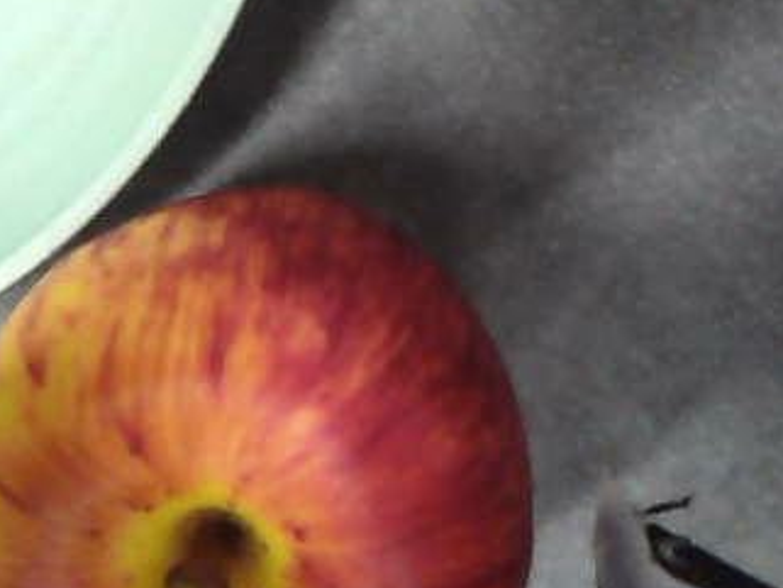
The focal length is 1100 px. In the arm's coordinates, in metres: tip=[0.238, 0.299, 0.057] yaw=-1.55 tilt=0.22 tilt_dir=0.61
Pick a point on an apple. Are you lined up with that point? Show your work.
Apple: pixel (245, 481)
Going straight down, the gripper lands at: (245, 533)
Error right in the picture ~ 0.002 m
Error up in the picture ~ 0.013 m
Picture right, in the arm's axes = (cos(yaw), sin(yaw)) = (cos(-1.55), sin(-1.55)) = (0.021, -1.000)
Picture up, in the arm's axes = (-sin(yaw), cos(yaw)) = (1.000, 0.021)
Move = error right * picture right + error up * picture up = 0.002 * (0.021, -1.000) + 0.013 * (1.000, 0.021) = (0.013, -0.002) m
New position = tip + move = (0.238, 0.299) + (0.013, -0.002) = (0.251, 0.297) m
Distance to move = sqrt(0.013**2 + (-0.002)**2) = 0.013 m
Lined up (within 0.02 m)? 0.013 < 0.02, so yes
